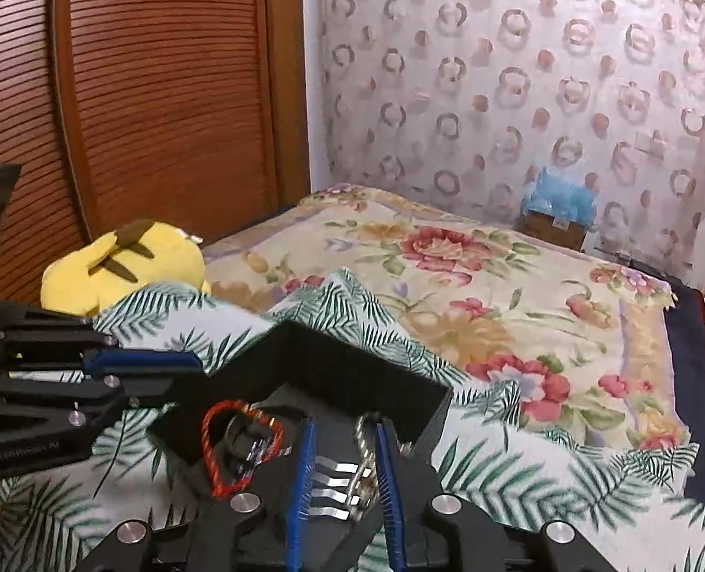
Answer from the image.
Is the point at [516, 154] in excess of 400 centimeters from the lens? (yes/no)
No
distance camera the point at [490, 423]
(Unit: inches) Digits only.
9.4
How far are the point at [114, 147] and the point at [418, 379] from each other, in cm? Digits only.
94.2
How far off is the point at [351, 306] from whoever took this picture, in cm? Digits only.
68.1
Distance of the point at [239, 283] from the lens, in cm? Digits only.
87.0
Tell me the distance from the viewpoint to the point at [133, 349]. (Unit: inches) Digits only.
6.2
